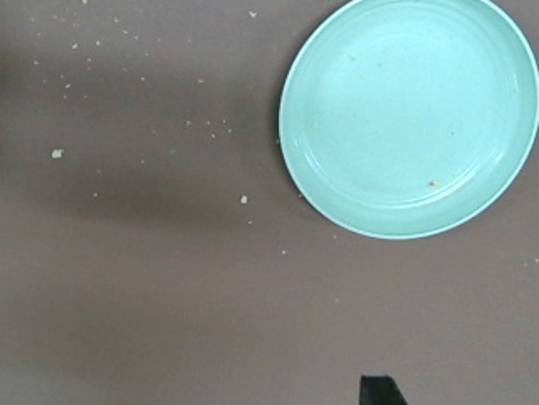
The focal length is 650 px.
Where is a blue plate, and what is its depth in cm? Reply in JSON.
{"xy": [412, 93], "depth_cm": 49.9}
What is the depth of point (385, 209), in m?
0.523
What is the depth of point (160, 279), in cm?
54.2
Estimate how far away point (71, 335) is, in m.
0.554
